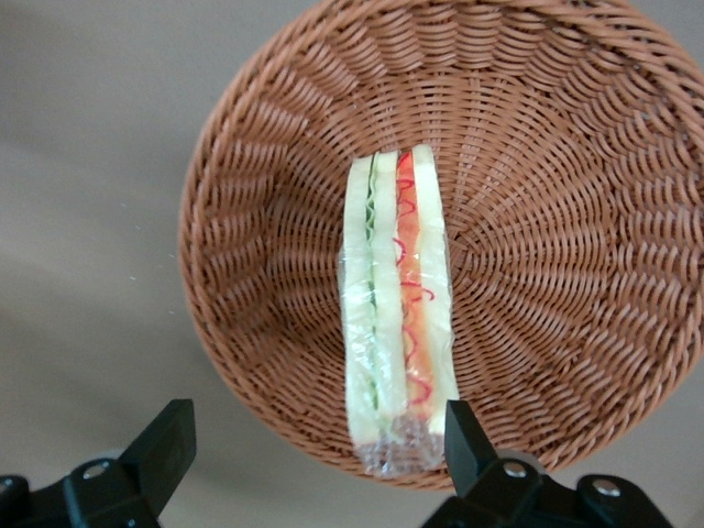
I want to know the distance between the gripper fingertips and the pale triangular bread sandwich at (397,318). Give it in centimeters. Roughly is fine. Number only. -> 5
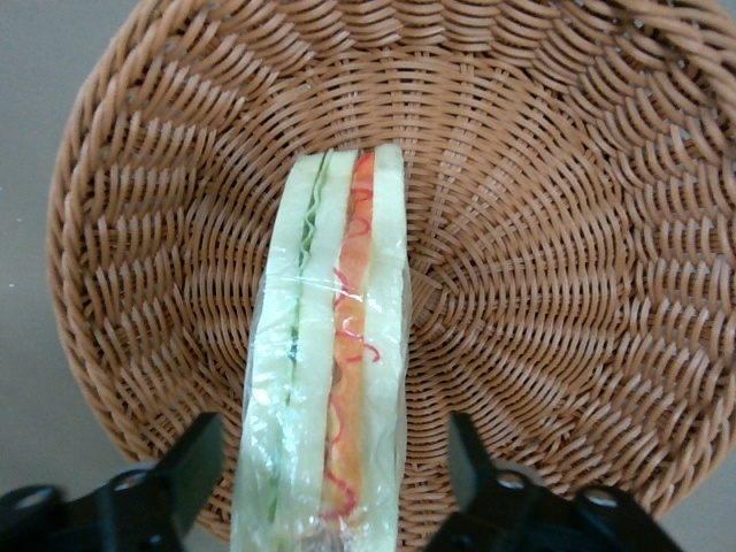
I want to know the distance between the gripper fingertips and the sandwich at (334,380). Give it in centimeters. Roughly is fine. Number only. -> 3
